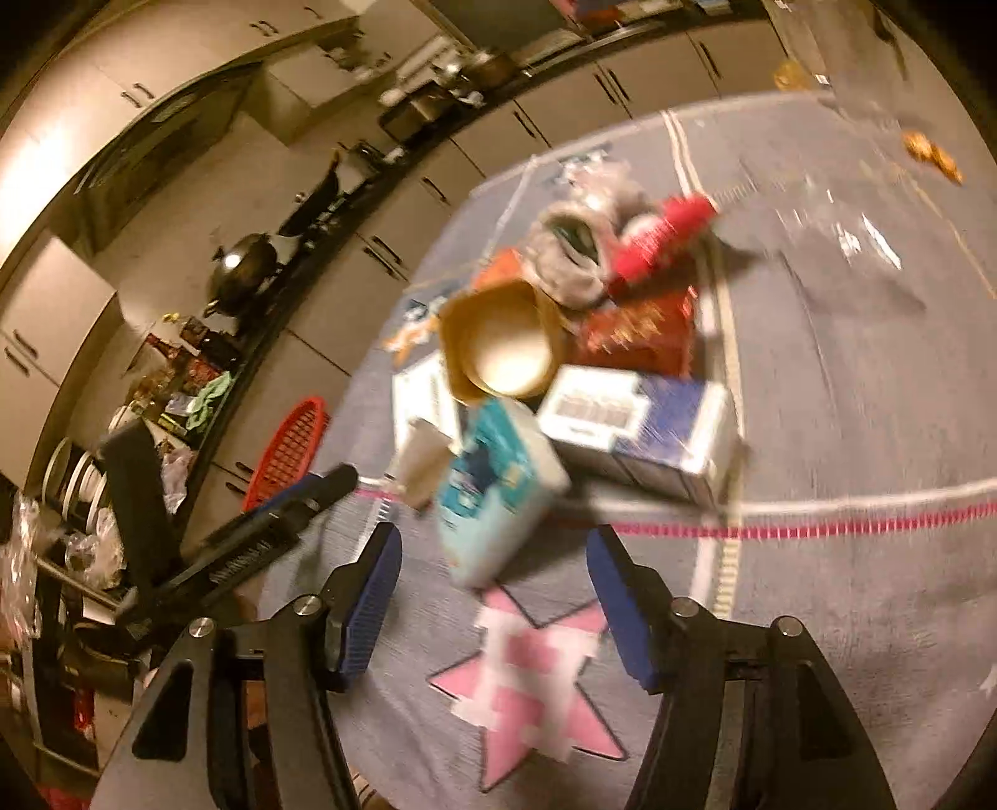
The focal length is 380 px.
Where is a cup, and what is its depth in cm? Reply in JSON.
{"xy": [502, 343], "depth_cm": 22.1}
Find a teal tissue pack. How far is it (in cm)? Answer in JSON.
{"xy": [499, 493], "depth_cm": 15.2}
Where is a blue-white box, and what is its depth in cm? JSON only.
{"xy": [642, 424], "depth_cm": 13.0}
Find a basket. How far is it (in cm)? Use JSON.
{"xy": [290, 449], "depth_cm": 49.9}
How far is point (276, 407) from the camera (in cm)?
85.6
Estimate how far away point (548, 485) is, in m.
0.139
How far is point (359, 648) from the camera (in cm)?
7.3
